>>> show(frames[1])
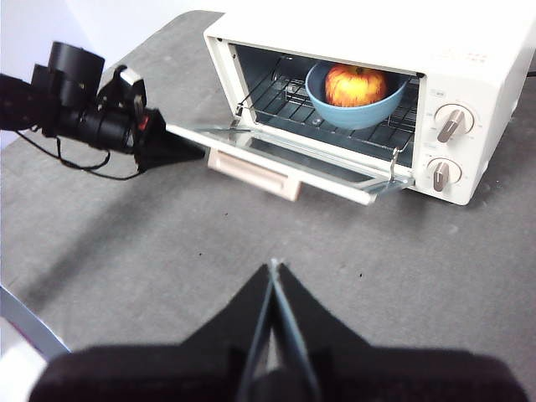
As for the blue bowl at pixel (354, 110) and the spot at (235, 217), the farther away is the spot at (235, 217).
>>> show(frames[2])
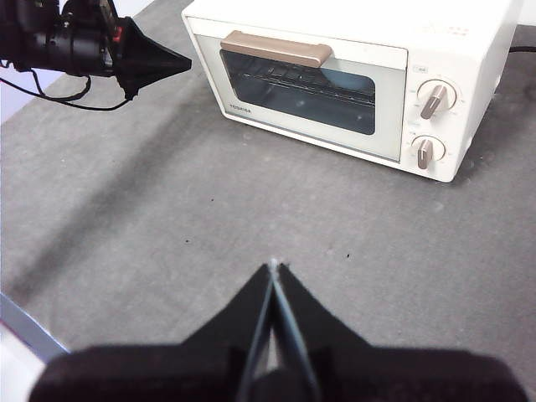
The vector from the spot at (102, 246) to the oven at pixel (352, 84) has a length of 16.1 inches.
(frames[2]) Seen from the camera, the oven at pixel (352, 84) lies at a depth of 16.9 inches.
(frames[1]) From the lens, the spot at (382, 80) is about 17.2 inches away.
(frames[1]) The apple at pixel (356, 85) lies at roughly 17.2 inches from the camera.
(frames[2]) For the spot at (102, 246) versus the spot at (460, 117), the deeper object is the spot at (102, 246).
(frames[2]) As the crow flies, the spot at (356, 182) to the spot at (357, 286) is 6.0 inches.
